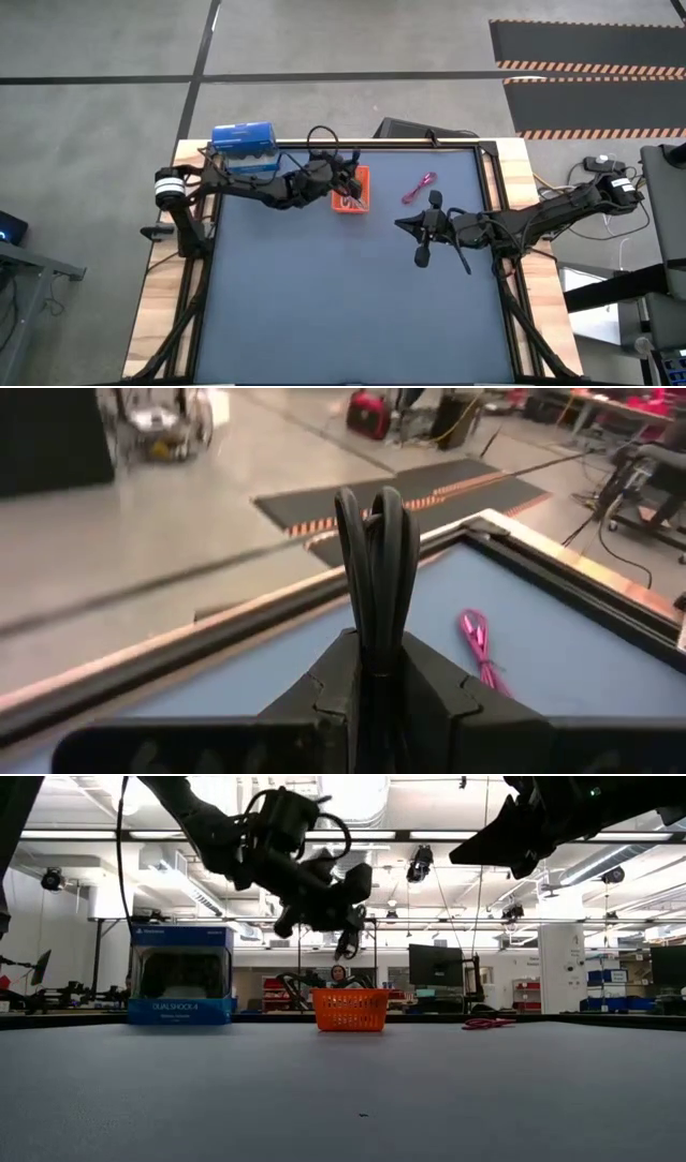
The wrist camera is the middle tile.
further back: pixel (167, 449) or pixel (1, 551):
Pixel (167, 449).
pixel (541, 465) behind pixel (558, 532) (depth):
1.40 m.
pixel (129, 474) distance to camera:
2.37 m.
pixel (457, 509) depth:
2.81 m.
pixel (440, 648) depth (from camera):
0.35 m.
